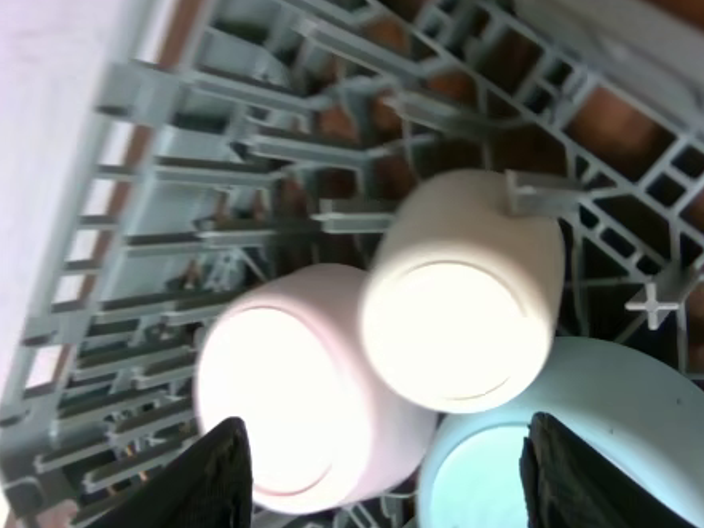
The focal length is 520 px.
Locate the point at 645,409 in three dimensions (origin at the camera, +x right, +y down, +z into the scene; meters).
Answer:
(0.092, 0.045, 0.156)

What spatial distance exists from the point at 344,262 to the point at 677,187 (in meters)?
0.177

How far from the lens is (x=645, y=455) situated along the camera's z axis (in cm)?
14.4

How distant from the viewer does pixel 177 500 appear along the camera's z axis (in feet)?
0.211

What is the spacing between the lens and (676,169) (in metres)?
0.197

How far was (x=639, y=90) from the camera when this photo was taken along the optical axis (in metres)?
0.170

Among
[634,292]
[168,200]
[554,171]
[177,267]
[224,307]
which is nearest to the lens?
[634,292]

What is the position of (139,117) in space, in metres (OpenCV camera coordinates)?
(-0.122, -0.085, 0.307)

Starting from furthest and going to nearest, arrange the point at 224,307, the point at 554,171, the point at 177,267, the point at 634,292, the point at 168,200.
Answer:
the point at 177,267 → the point at 168,200 → the point at 224,307 → the point at 554,171 → the point at 634,292

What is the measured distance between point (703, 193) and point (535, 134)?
0.075 metres

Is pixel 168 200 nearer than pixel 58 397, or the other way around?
pixel 168 200

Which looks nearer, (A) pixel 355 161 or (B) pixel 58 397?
(A) pixel 355 161

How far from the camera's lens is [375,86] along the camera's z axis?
0.282 meters

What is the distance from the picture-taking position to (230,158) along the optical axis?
1.159 ft

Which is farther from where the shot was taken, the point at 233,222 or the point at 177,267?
the point at 177,267

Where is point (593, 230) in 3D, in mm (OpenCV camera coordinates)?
(104, -14, 217)

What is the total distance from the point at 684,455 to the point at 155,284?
14.27 inches

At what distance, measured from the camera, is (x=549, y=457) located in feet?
0.258

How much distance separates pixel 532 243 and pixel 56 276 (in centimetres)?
31.0

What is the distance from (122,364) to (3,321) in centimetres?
19.6

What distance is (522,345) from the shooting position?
0.144 meters

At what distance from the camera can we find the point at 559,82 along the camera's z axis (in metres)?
0.229

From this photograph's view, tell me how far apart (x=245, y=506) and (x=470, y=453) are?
10.2cm
